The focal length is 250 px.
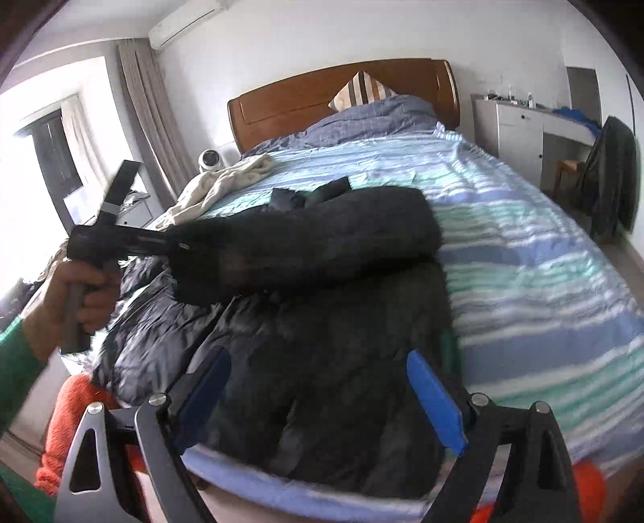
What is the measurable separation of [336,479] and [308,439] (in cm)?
3.7

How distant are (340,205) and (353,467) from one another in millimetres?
281

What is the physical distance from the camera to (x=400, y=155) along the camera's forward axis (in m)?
0.871

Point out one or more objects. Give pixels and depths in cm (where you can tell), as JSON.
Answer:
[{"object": "orange garment", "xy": [72, 406]}, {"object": "jacket sleeve", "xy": [306, 245], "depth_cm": 27.1}]

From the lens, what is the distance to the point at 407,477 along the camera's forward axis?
0.110 m

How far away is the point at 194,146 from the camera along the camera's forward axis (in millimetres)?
2016

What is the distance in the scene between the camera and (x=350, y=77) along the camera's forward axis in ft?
4.265

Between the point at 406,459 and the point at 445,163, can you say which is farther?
the point at 445,163

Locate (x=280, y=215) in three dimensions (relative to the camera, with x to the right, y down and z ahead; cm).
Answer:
(-4.6, -7.7, 29.2)

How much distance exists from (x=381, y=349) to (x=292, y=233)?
159mm

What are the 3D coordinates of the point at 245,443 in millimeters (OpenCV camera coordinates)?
(-57, 130, 155)

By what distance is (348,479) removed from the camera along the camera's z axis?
120mm

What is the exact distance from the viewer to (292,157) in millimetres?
1214

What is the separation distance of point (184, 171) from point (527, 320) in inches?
105.41

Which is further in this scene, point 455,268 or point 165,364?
point 455,268

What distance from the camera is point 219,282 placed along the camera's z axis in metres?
0.257

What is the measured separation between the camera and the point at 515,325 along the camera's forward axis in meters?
0.198

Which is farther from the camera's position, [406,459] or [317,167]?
[317,167]
